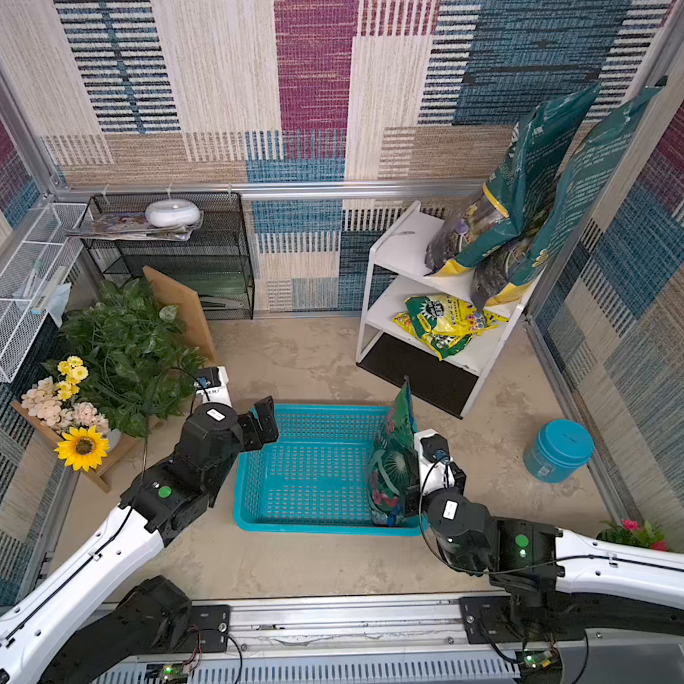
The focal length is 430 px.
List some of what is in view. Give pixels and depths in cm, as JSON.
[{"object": "green yellow fertilizer bag", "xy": [446, 325], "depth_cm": 89.8}, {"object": "white round device", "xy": [170, 212], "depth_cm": 88.6}, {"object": "teal round container", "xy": [562, 448], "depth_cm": 83.7}, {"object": "pale pink flower bouquet", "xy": [43, 400], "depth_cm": 75.8}, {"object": "green leafy artificial plant", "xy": [130, 347], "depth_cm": 82.7}, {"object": "small yellow flowers", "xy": [73, 369], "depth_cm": 71.2}]
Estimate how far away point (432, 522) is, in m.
0.537
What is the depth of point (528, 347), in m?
1.153
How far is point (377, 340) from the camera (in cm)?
114.9
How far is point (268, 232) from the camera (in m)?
1.070
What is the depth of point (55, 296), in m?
0.797
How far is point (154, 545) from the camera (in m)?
0.496
